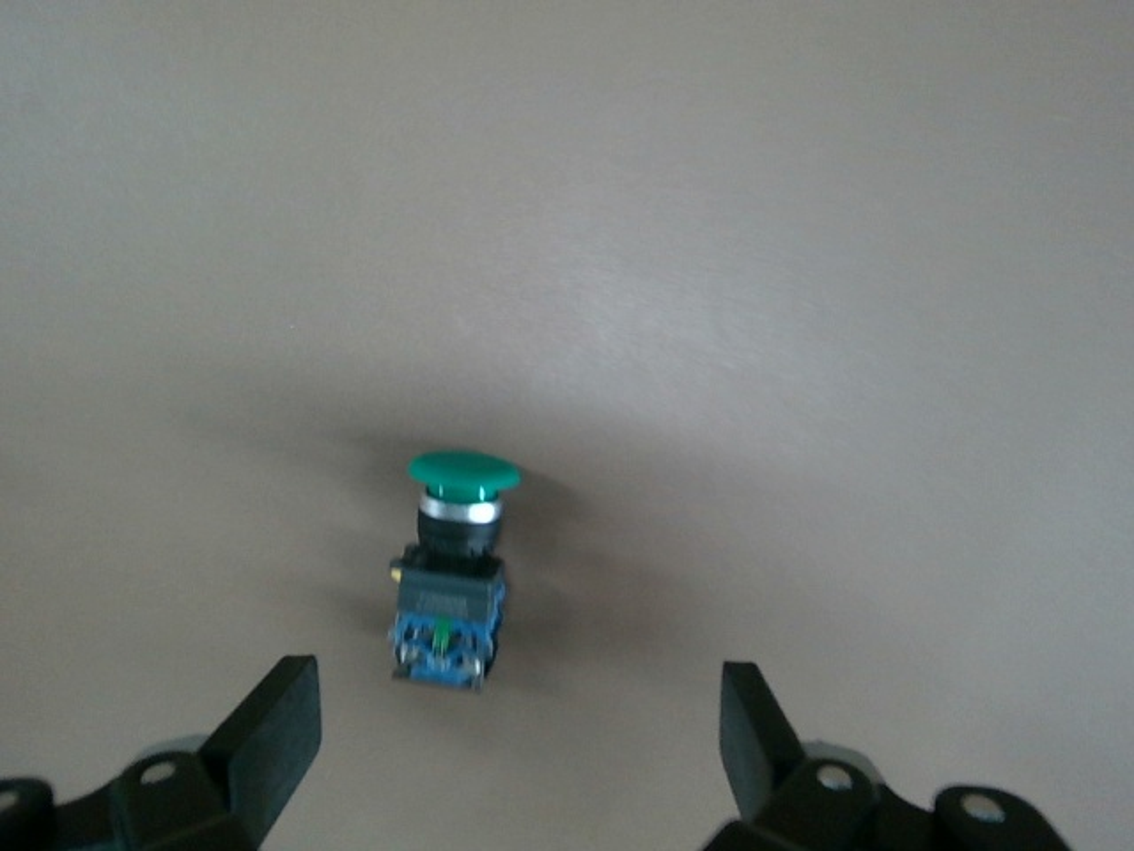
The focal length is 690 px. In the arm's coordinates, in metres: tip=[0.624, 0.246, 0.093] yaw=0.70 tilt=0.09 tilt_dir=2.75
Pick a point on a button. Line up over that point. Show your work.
Button: at (452, 568)
Where the gripper would land: (551, 574)
Gap right in the image ≈ -0.033 m
Gap up in the image ≈ 0.009 m
Image right, in the arm's axes = (cos(yaw), sin(yaw)) = (cos(0.70), sin(0.70)) = (0.765, 0.644)
Image up, in the arm's axes = (-sin(yaw), cos(yaw)) = (-0.644, 0.765)
Move = gap right * image right + gap up * image up = -0.033 * (0.765, 0.644) + 0.009 * (-0.644, 0.765) = (-0.031, -0.014) m
Goal = tip + move = (0.624, 0.246) + (-0.031, -0.014) = (0.593, 0.232) m
Distance to move = sqrt((-0.031)^2 + (-0.014)^2) = 0.034 m
Already lined up (within 0.02 m)? 0.034 >= 0.02, so no
